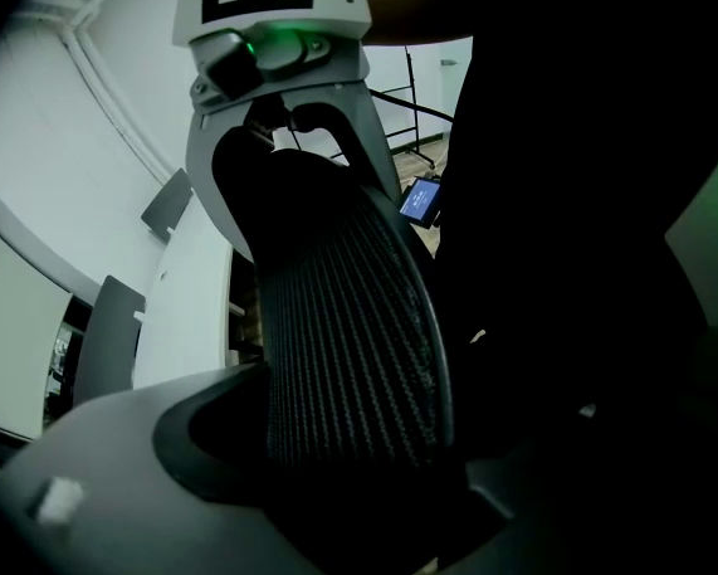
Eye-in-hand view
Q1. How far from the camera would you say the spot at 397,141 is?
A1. 1.879 meters

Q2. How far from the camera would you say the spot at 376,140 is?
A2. 0.103 meters

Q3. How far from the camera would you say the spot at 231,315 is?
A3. 1.440 meters

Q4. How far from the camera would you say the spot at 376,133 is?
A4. 0.101 meters

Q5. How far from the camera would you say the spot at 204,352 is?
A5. 0.490 meters

